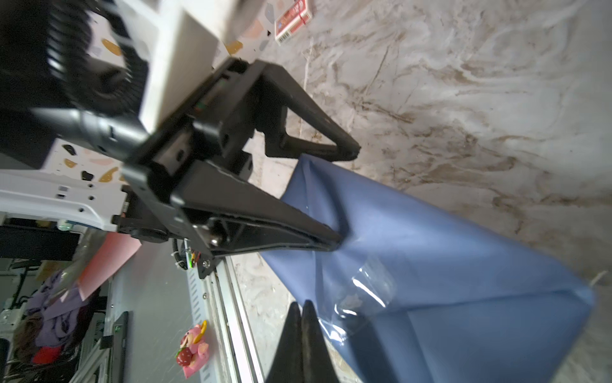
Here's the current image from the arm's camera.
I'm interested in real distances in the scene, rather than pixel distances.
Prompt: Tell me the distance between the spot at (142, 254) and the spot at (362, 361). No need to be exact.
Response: approx. 74 centimeters

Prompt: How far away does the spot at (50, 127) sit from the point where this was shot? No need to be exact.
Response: approx. 13 centimeters

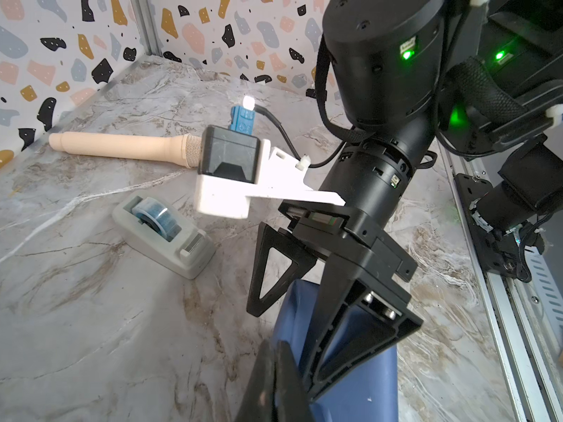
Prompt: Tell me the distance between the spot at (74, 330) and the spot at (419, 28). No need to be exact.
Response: approx. 37 centimeters

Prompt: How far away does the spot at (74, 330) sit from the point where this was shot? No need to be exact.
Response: approx. 24 centimeters

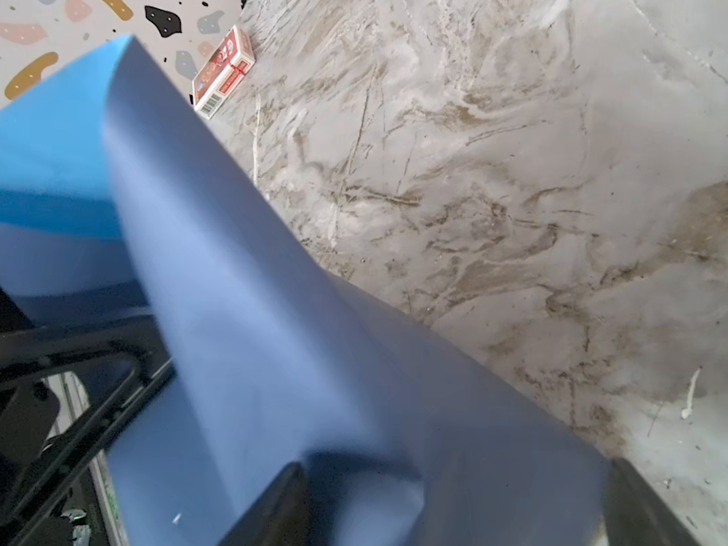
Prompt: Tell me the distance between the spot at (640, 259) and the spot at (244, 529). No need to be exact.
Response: approx. 18 centimeters

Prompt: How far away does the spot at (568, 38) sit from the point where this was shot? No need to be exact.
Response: approx. 24 centimeters

